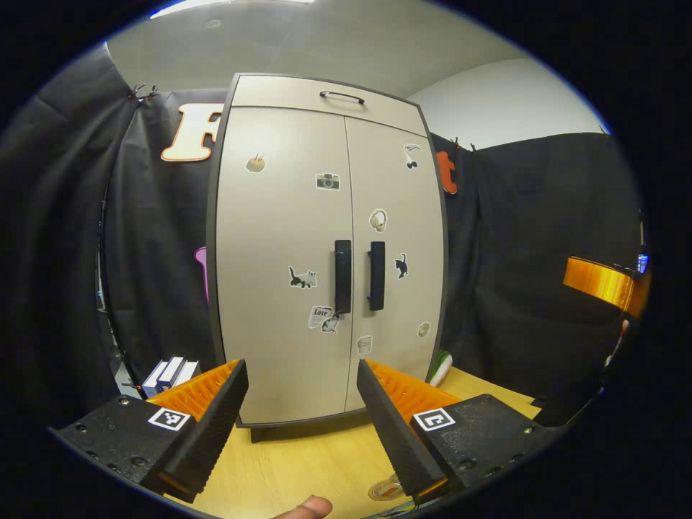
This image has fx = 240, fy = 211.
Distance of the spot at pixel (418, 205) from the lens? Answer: It's roughly 19.5 inches from the lens.
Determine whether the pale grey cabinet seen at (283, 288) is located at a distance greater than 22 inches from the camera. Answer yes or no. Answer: no
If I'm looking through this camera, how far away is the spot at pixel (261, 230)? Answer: About 14.3 inches from the camera.
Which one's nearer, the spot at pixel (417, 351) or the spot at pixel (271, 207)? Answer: The spot at pixel (271, 207) is closer.
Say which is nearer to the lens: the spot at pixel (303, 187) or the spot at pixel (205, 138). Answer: The spot at pixel (303, 187) is closer.
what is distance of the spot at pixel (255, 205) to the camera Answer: I'd say 14.1 inches.
